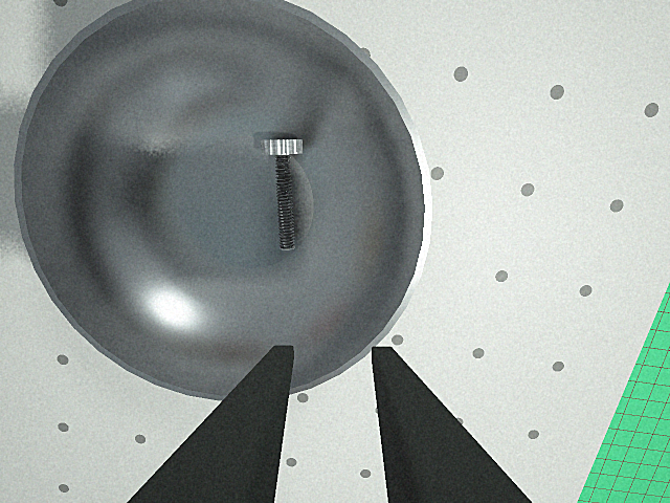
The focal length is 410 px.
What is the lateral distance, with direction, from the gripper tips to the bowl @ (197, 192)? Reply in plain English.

Estimate: 7.0 cm to the left.

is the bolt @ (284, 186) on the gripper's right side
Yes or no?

no

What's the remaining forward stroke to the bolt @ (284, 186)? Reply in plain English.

About 7.0 cm.

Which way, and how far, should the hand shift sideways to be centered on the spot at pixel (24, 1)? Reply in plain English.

14.4 cm to the left, more or less.

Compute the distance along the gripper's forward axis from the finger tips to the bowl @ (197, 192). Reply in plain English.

Approximately 8.4 cm.

